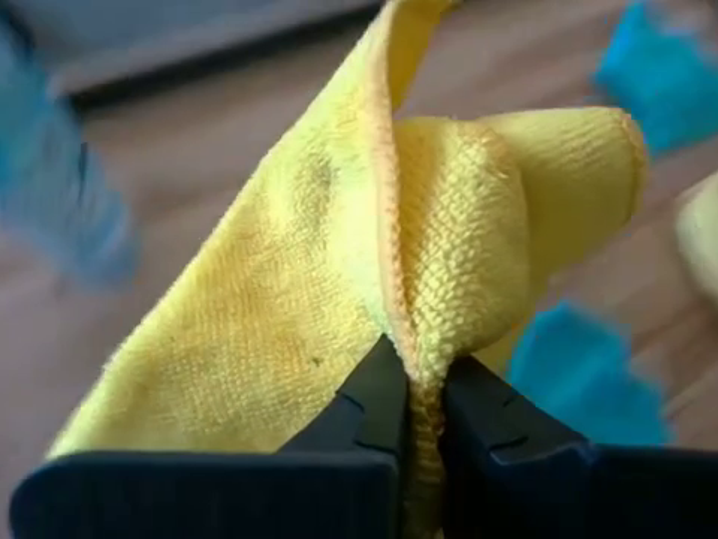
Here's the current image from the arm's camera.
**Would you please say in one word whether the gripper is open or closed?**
Closed

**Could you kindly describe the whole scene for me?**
A dark gripper is pinching a yellow textured cloth, which fills much of the view. Behind it is a blurred brown surface with two bright blue items, a pale yellowish object at the right edge and a translucent bluish object on the left. A grey shape with a dark edge runs along the top left.

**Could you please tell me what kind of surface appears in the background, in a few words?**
A brown, wood-look surface

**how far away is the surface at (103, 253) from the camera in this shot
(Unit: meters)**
I'd estimate 0.302 m.

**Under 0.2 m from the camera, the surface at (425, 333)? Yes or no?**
yes

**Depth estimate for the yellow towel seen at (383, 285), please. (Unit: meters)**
0.092 m or so.

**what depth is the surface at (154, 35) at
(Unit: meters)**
The depth is 0.397 m.

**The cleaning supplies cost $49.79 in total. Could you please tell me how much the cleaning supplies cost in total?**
The cleaning supplies cost $49.79 in total.

